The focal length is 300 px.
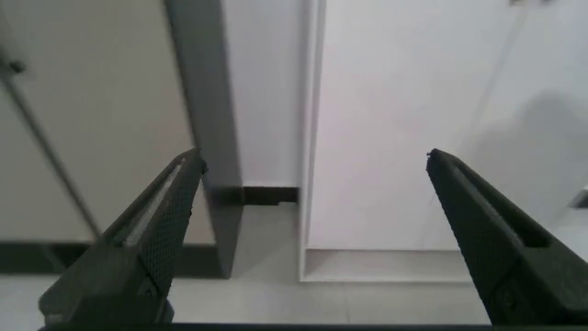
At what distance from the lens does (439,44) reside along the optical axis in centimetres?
33.6

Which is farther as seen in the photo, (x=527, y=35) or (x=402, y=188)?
(x=402, y=188)

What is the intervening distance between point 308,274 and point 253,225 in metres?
0.179

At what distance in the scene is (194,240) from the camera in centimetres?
53.8

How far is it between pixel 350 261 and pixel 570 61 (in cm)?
45.9

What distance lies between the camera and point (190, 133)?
0.409 meters

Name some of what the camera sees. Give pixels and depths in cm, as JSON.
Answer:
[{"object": "white cabinet", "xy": [395, 138], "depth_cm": 41.1}, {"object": "dark cabinet", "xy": [198, 92], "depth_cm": 41.2}]

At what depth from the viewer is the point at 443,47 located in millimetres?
337

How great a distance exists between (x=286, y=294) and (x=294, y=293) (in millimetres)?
16

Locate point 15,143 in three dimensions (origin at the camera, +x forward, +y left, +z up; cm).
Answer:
(41.8, 39.2, 3.6)

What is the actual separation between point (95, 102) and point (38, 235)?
335 mm

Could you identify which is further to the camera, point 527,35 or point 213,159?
point 213,159

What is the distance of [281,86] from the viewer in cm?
60.1

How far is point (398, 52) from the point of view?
34.2cm

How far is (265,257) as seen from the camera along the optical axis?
64.5 cm

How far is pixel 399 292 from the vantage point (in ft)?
1.941

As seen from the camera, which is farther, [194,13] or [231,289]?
[231,289]

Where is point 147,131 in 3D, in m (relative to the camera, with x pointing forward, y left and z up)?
(0.405, 0.198, 0.052)
